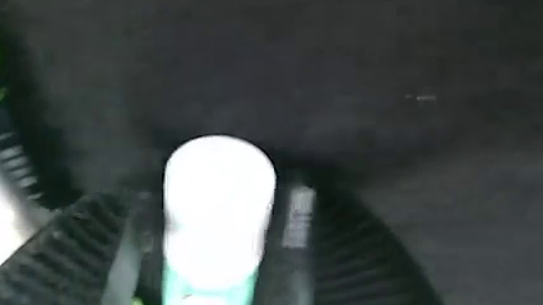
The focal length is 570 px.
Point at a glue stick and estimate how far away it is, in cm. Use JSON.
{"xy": [219, 178], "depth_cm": 10.5}
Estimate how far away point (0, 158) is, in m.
0.107
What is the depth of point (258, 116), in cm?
10.4
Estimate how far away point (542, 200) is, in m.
0.117
